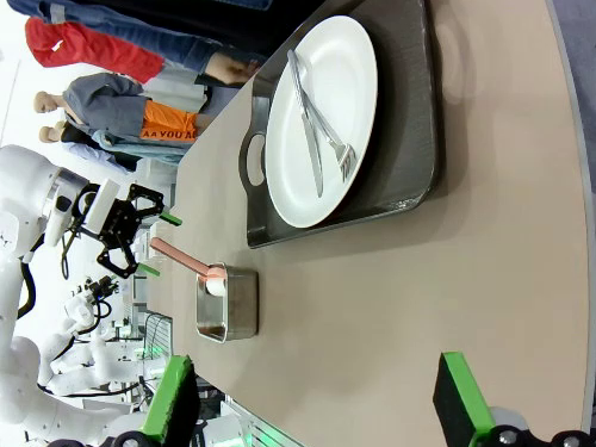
Input: So is the plate @ (349, 76) further from the camera than 110 cm, would you say?
Output: no
Input: In three-dimensional space, how far apart are point (345, 309) and the plate @ (349, 76) in cm? Number only.
Output: 25.5
Input: How far is point (438, 342) from me, looking through this camera in cm? Number only.
Output: 33.2
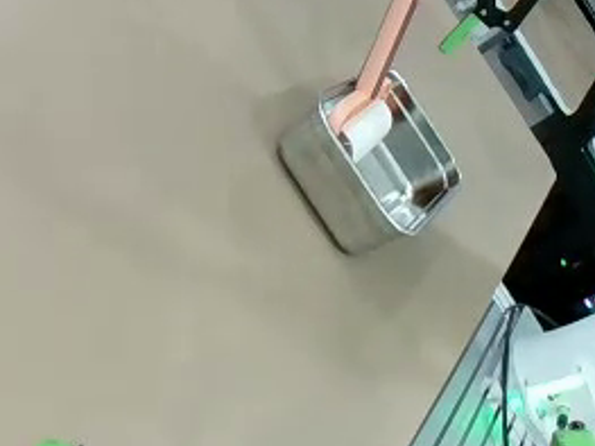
Input: So is point (381, 429) further from the camera than 20 cm, would you say?
Output: yes
Input: In three-dimensional space, how far apart are point (28, 417) and point (1, 347) in cm? Number only.
Output: 3.5
Input: How far is point (256, 35) from me, looking through this camera in cm? Number only.
Output: 69.2
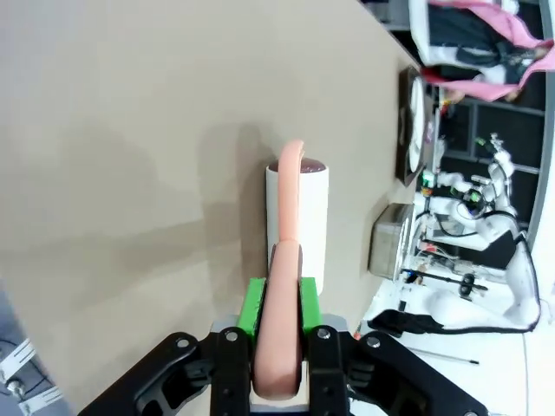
Input: So is point (339, 221) further from the camera than 24 cm, would you say?
Output: yes
Input: In three-dimensional space, how far apart are point (350, 276) and point (422, 213) in cm? Number only.
Output: 179.5
Input: How far is point (350, 276) from me, looking through this camera in cm? Number only.
Output: 49.5
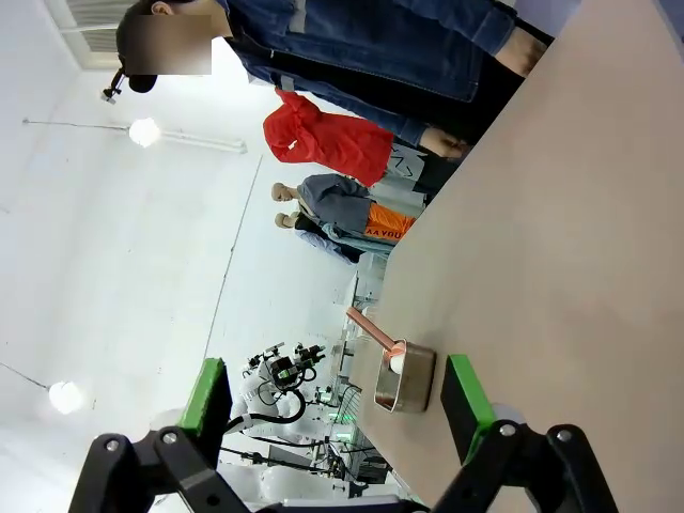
Input: So is the pan @ (406, 376) further from the camera than 100 cm, would you say?
Output: no
Input: In three-dimensional space, how far apart are point (245, 348) and the pan @ (406, 376) in cm? Number only.
Output: 471.6
Input: How far is point (59, 397) from me, looking through this camera in cm? Number only.
Output: 357.4
